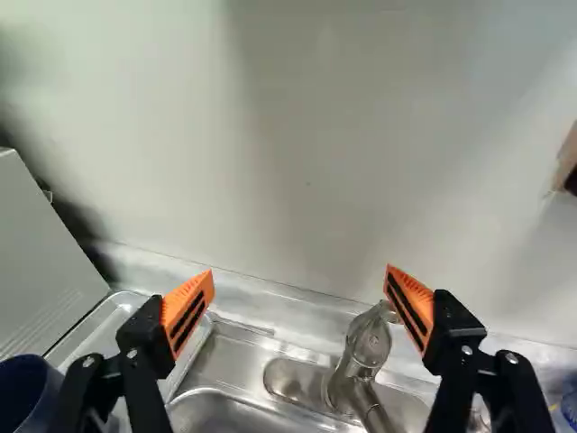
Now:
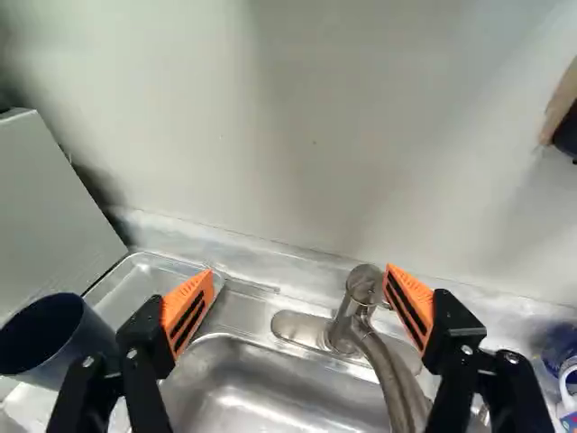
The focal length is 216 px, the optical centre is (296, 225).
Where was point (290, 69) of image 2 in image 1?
[282, 112]
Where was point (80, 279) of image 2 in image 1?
[55, 325]
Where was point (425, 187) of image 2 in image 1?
[429, 230]
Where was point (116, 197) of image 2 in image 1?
[101, 232]
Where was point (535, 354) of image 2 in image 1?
[553, 405]
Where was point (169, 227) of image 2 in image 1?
[155, 265]
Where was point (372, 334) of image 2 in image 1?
[378, 406]
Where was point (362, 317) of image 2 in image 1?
[366, 380]
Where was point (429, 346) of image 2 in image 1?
on the gripper
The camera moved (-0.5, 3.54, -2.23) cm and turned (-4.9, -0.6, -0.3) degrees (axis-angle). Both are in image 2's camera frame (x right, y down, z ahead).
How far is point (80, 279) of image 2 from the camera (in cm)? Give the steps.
Match in image 1: (55, 325)
Lens distortion: too large to triangulate
Estimated depth ≈ 37.9 cm
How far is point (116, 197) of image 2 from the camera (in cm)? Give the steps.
Match in image 1: (101, 232)
Lens distortion: small
Without the rotation = (101, 232) rotated by (4.9, 0.6, 0.3) degrees = (105, 213)
Shift in y = 213 - 197 = 16 px
Pixels from centre = 213 - 225 = -12 px
Depth = (focal length × move down - pixels from centre × move ahead) / shift = (216 × 3.54 - (-12) × (-2.23)) / 16 = (764.64 - 26.76) / 16 = 737.88 / 16 = 46.1 cm
